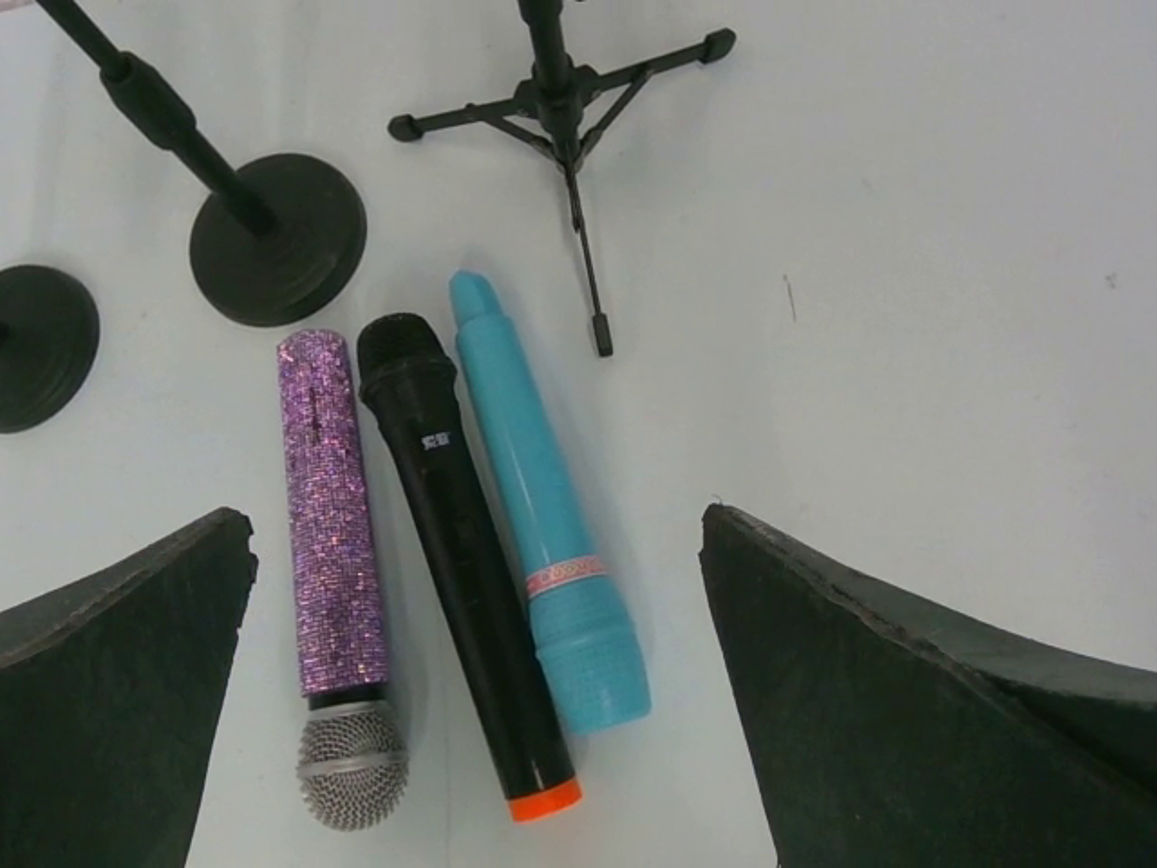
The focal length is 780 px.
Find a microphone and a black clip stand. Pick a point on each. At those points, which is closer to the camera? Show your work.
Microphone: pixel (404, 362), depth ~ 37.5 cm
Black clip stand: pixel (20, 330), depth ~ 47.8 cm
Compare the depths: 37.5 < 47.8
Closer to the camera: microphone
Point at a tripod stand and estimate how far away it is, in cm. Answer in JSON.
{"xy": [557, 91], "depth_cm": 36.6}
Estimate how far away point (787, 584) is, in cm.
10.8
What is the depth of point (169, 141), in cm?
36.1
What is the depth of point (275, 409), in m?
0.438
